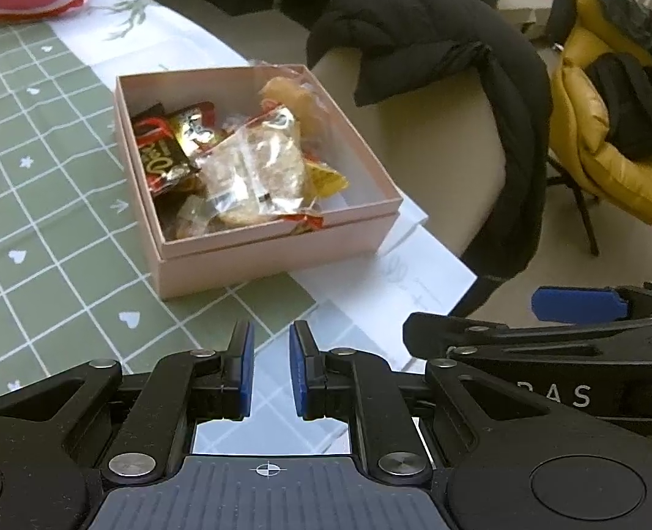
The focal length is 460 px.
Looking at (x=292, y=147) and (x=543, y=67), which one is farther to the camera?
(x=543, y=67)

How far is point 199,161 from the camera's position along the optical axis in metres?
0.343

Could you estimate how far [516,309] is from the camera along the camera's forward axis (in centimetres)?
155.7

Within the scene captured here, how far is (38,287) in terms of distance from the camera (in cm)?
29.2

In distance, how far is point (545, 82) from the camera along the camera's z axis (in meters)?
0.615

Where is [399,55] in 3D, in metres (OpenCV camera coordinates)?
(0.125, -0.332, 0.677)

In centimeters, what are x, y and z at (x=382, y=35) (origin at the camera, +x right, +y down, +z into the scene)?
(10.1, -36.9, 67.6)

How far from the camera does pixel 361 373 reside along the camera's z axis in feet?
0.325

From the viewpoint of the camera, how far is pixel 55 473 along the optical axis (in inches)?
2.10

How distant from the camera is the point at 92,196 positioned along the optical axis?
35.2 cm

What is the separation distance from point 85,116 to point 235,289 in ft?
0.810

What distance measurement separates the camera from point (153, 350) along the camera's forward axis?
0.299 metres

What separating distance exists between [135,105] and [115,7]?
0.972 ft

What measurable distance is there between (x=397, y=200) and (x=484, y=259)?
0.450m

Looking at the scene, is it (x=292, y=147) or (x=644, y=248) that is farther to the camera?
(x=644, y=248)

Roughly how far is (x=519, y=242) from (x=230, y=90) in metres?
0.542

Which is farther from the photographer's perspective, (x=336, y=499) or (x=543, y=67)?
(x=543, y=67)

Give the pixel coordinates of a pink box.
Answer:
(277, 248)

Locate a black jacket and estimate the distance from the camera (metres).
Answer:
(443, 26), 0.645 metres
